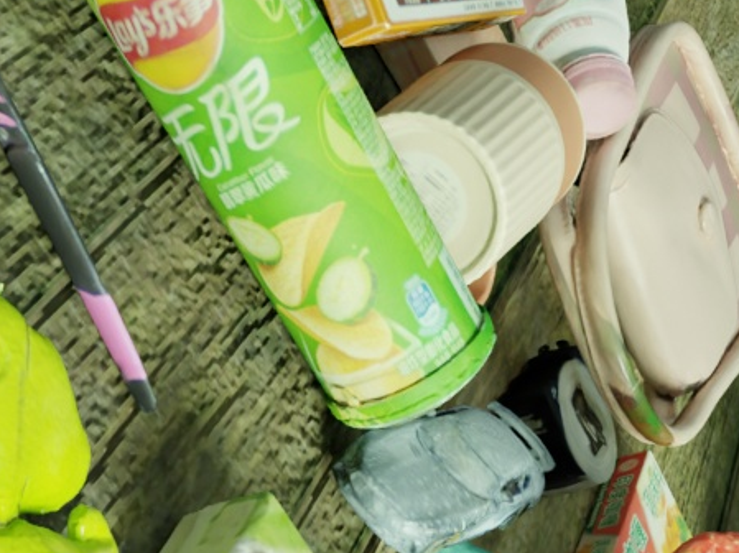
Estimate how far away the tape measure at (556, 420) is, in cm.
74.1
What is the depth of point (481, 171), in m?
0.619
